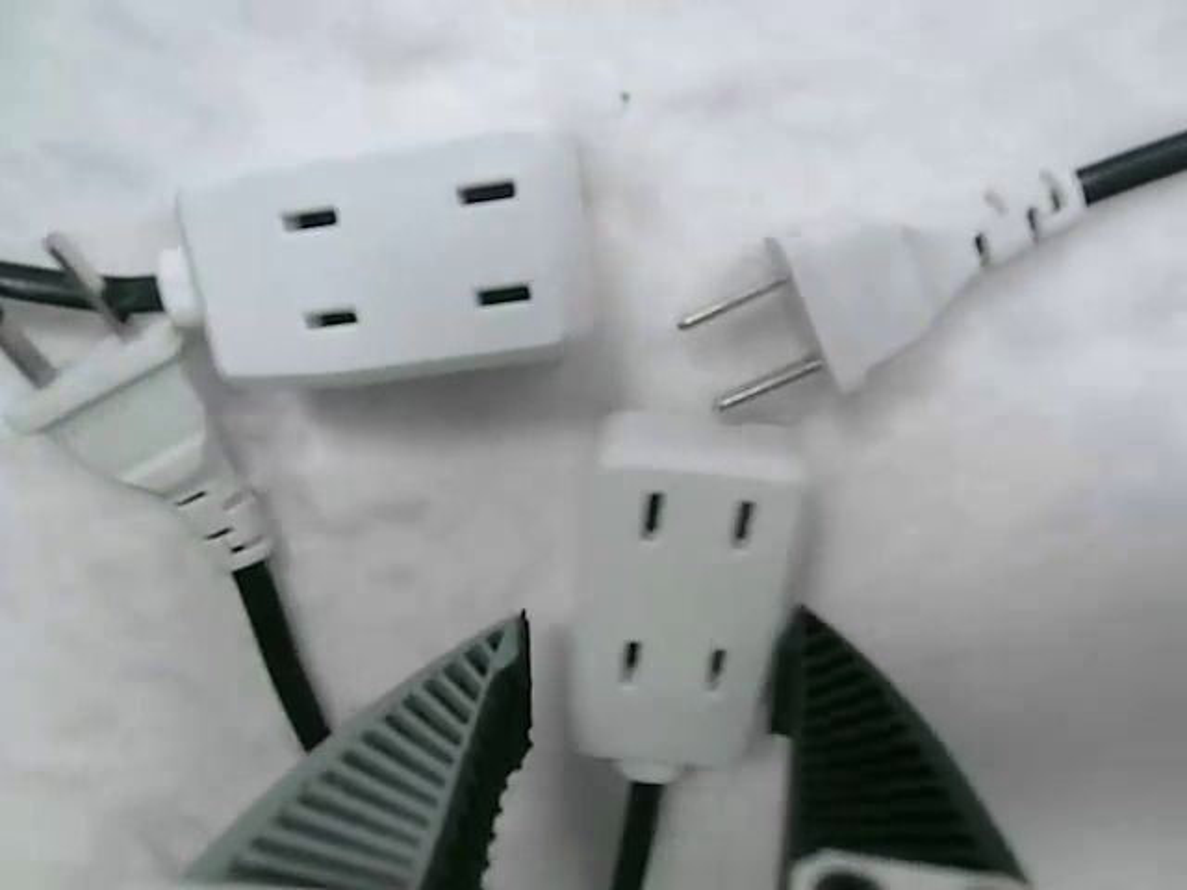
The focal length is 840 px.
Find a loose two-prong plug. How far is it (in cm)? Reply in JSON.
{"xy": [846, 306], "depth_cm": 10.7}
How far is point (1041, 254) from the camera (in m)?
0.105
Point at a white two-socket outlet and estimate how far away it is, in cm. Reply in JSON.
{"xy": [681, 557], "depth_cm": 11.5}
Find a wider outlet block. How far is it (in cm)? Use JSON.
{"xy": [381, 260], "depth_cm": 9.7}
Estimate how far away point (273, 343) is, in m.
0.099
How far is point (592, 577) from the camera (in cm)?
11.7
